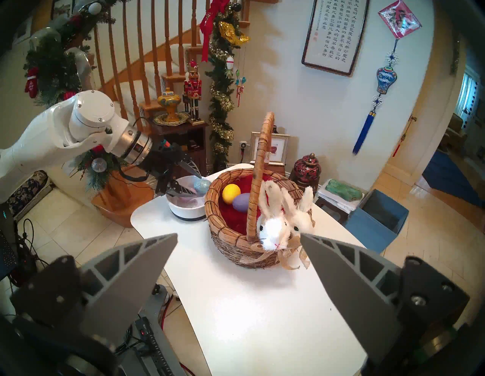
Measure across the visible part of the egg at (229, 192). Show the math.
True span ≈ 4.6 cm
Endpoints: (223, 200), (237, 185)
Span in pixels = sqrt((237 - 223)^2 + (200 - 185)^2) = 21 px
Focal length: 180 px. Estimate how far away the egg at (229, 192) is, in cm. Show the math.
Distance = focal length * true span / span in pixels = 180 * 4.6 / 21 = 39.4 cm
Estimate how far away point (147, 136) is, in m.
0.398
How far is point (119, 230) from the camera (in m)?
1.354
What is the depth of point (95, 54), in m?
0.867
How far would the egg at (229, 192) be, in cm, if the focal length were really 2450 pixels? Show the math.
Distance = focal length * true span / span in pixels = 2450 * 4.6 / 21 = 536.7 cm
